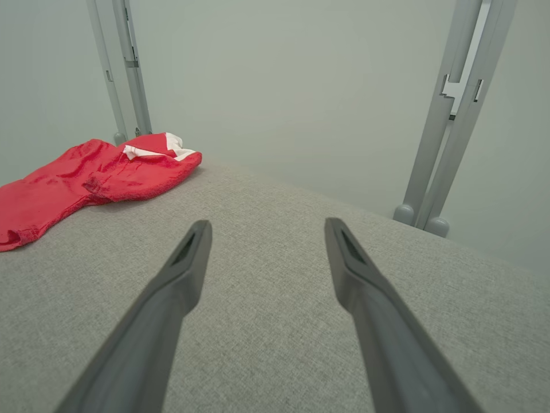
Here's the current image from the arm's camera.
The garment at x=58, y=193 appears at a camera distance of 35.8cm.
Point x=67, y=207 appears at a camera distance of 32.1cm.
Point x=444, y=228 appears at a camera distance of 58.9cm.
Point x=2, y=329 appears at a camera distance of 19.3cm.
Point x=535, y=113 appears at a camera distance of 44.2cm.
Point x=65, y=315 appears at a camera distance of 20.3cm.
